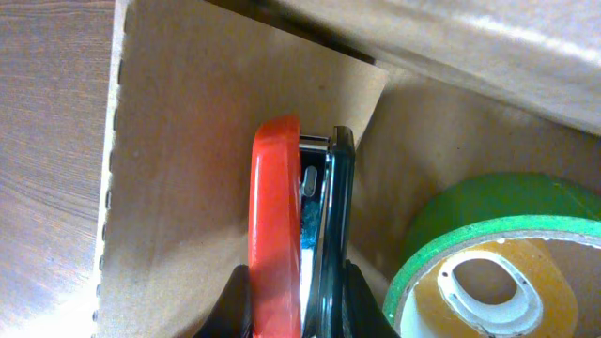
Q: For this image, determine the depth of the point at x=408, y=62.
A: The camera is 12.6 cm from the point at x=408, y=62.
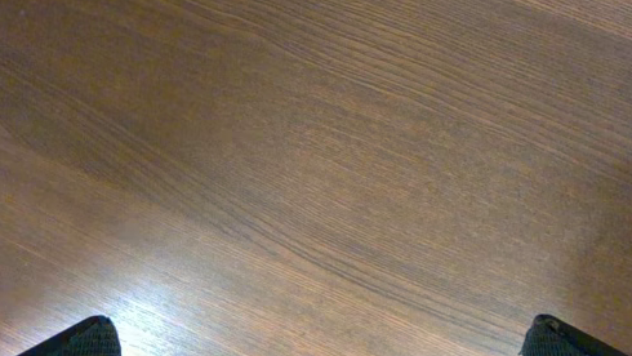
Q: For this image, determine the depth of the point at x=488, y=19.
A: The camera is 33.9 cm from the point at x=488, y=19.
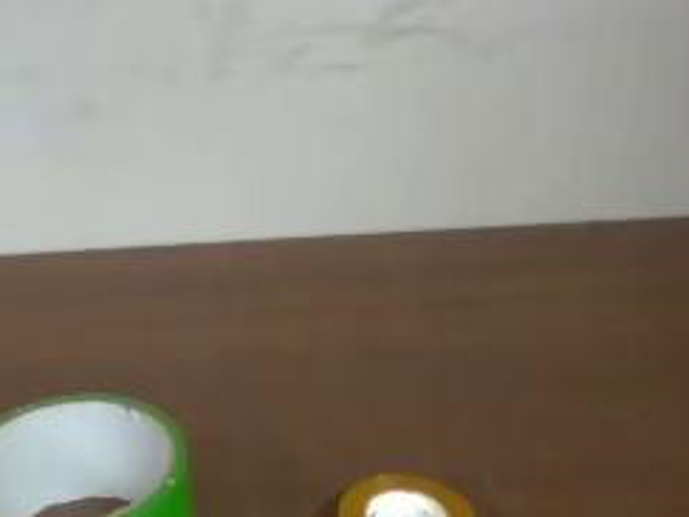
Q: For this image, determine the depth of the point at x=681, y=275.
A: The camera is 58.4 cm from the point at x=681, y=275.
